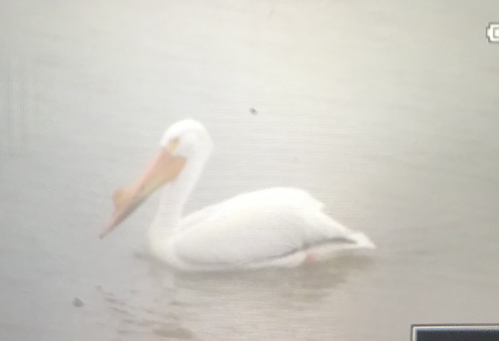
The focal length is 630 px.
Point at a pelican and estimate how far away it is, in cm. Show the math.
Pixel: (228, 219)
Opposite edges: (118, 189), (374, 247)
Apparent size = sqrt((374 - 118)^2 + (247 - 189)^2) = 262 px
Actual size: about 71.0 cm
Distance = focal length * actual size / apparent size = 630 * 71.0 / 262 = 170.7 cm
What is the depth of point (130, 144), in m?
1.694
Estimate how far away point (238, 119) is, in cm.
170.6
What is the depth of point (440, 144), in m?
1.726
